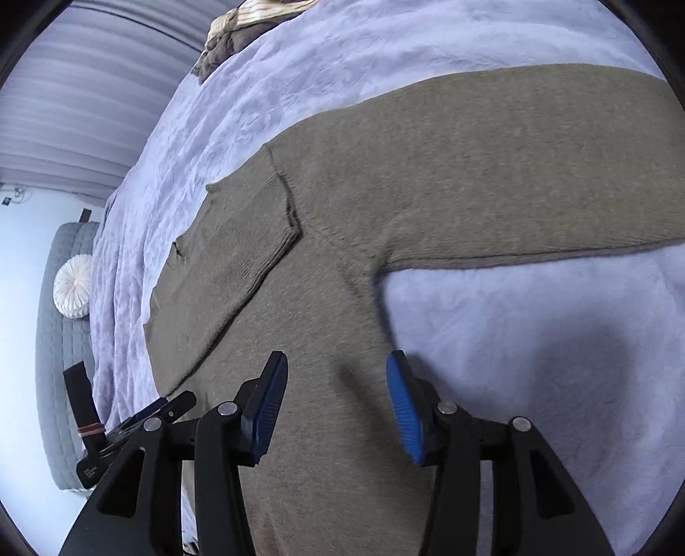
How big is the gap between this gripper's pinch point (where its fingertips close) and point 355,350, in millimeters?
14

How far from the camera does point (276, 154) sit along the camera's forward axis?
196mm

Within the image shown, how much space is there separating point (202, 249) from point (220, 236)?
0.144ft

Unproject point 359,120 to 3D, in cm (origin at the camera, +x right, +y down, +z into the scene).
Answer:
(1.5, -11.2, 14.4)

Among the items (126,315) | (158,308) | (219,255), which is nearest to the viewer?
(219,255)

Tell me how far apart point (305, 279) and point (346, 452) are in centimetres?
10.5

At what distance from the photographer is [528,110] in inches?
3.15

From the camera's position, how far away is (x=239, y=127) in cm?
24.9

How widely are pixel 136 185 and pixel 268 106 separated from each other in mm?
1069

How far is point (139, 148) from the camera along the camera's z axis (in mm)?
1237

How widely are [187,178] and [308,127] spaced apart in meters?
0.278

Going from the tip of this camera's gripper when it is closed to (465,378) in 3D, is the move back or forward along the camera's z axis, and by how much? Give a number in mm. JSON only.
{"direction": "back", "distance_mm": 24}

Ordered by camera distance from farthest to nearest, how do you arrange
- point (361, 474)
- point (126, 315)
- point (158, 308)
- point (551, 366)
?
1. point (126, 315)
2. point (158, 308)
3. point (361, 474)
4. point (551, 366)

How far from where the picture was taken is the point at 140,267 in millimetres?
509

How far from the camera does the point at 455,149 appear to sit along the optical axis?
11.0cm

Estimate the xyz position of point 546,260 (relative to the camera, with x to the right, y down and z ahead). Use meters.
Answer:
(0.092, -0.014, 0.088)

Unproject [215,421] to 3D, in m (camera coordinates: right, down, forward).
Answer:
(-0.037, 0.039, 0.067)

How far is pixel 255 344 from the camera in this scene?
17.8 cm

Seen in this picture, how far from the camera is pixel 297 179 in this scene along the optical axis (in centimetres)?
17.5

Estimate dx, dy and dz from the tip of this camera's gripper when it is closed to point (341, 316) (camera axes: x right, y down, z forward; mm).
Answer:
(1, -23, 15)

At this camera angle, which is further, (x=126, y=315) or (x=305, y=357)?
(x=126, y=315)

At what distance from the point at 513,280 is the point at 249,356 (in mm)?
174

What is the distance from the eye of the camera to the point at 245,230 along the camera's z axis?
0.680 feet

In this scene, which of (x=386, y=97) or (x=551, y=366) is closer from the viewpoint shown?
(x=551, y=366)

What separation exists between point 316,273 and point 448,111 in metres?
0.123

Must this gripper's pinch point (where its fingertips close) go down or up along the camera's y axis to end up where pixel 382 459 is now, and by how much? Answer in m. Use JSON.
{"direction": "down", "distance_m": 0.052}
